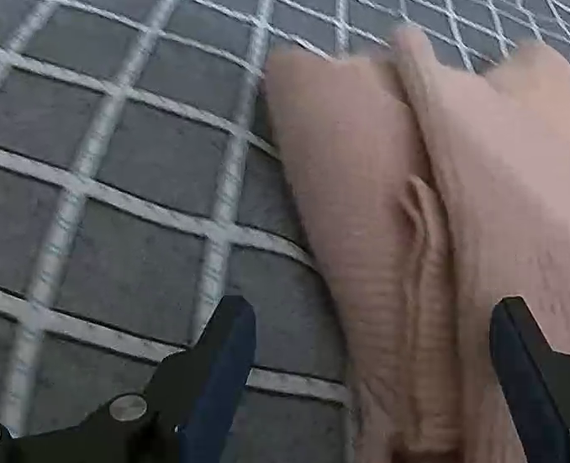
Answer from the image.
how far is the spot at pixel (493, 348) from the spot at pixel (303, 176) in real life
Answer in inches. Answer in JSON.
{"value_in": 2.9}
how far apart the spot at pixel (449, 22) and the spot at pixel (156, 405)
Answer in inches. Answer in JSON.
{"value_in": 12.1}
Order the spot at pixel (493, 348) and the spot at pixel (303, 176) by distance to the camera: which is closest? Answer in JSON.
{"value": "spot at pixel (493, 348)"}
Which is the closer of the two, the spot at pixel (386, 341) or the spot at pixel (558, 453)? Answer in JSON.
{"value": "spot at pixel (558, 453)"}
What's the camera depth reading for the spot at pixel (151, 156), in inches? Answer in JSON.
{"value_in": 5.8}
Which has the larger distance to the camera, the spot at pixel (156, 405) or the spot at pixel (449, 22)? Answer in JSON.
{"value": "spot at pixel (449, 22)"}
